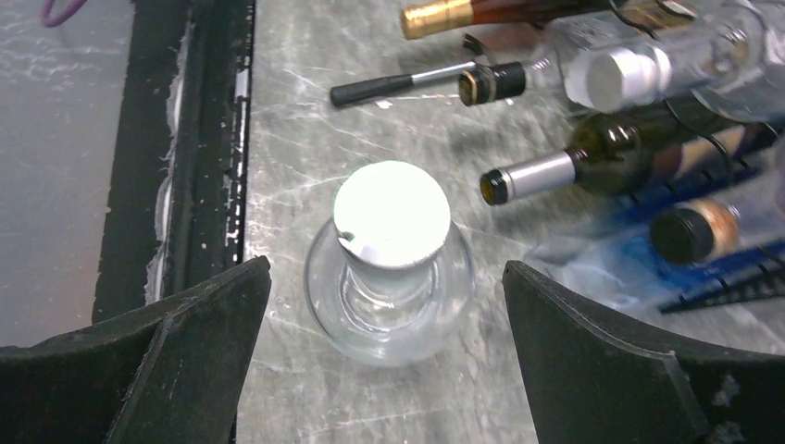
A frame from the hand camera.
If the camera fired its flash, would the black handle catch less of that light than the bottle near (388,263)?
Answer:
yes
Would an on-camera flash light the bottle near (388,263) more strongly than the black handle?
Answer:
yes
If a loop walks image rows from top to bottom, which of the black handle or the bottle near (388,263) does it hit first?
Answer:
the black handle
